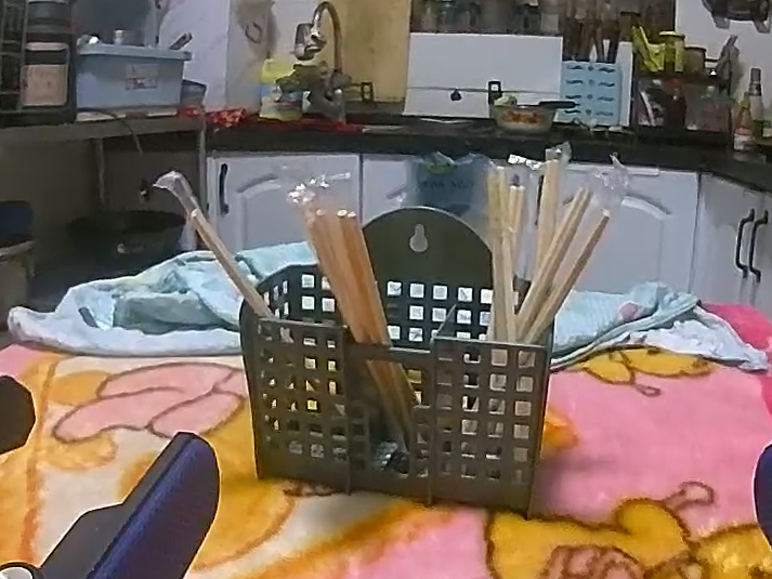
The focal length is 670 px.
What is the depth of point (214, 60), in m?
1.849
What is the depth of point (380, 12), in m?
2.035
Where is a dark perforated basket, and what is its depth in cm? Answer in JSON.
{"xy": [321, 426], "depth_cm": 37.0}
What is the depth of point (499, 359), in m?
0.348
